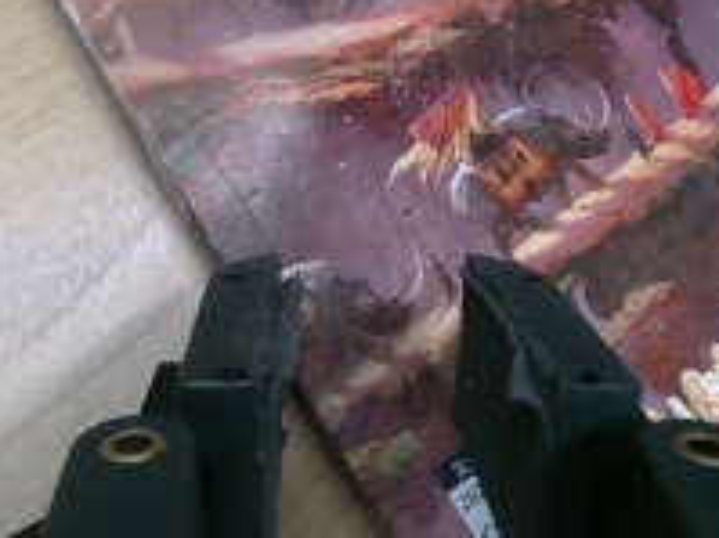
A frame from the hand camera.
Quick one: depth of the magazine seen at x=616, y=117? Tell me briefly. The z-distance from the camera to the magazine seen at x=616, y=117 is 5.5 inches.
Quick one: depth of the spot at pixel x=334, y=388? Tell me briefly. The z-distance from the camera to the spot at pixel x=334, y=388 is 3.8 inches.
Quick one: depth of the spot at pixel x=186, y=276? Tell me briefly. The z-distance from the camera to the spot at pixel x=186, y=276 is 4.4 inches.
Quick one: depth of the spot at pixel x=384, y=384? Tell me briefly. The z-distance from the camera to the spot at pixel x=384, y=384 is 3.9 inches.
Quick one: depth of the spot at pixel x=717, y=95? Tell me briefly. The z-distance from the camera to the spot at pixel x=717, y=95 is 5.9 inches.
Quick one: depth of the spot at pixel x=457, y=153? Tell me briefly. The z-distance from the camera to the spot at pixel x=457, y=153 is 4.8 inches.
